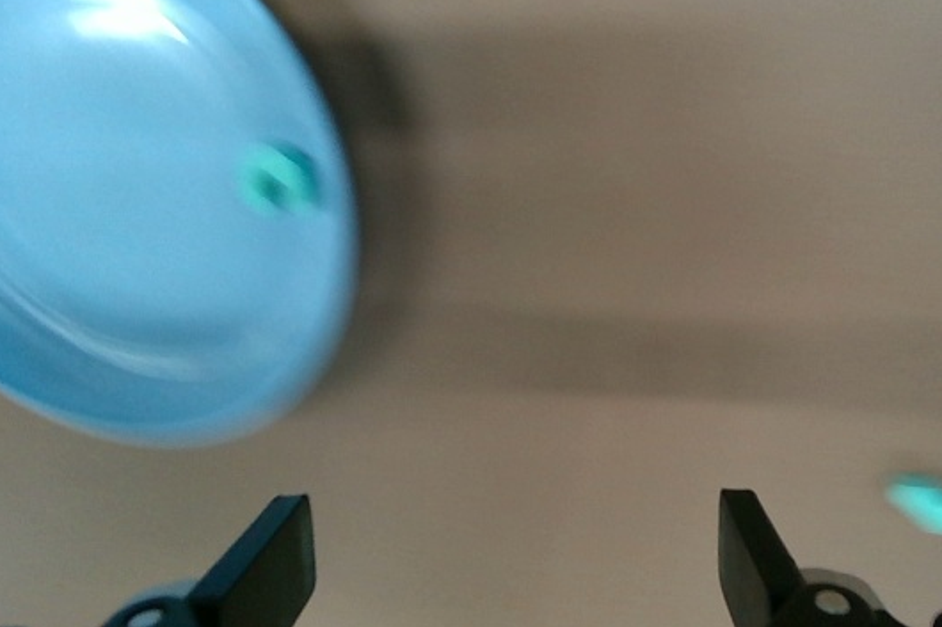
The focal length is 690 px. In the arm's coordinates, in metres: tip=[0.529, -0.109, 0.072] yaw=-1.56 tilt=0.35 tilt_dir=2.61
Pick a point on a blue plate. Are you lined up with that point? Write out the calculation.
Blue plate: pixel (173, 214)
Going straight down, the gripper lands at: (575, 339)
Error right in the image ~ -0.144 m
Error up in the image ~ 0.043 m
Image right, in the arm's axes = (cos(yaw), sin(yaw)) = (cos(-1.56), sin(-1.56)) = (0.011, -1.000)
Image up, in the arm's axes = (-sin(yaw), cos(yaw)) = (1.000, 0.011)
Move = error right * image right + error up * image up = -0.144 * (0.011, -1.000) + 0.043 * (1.000, 0.011) = (0.041, 0.144) m
New position = tip + move = (0.529, -0.109) + (0.041, 0.144) = (0.570, 0.035) m
Length of the move = sqrt(0.041**2 + 0.144**2) = 0.150 m
Lined up (within 0.02 m)? 0.150 >= 0.02, so no
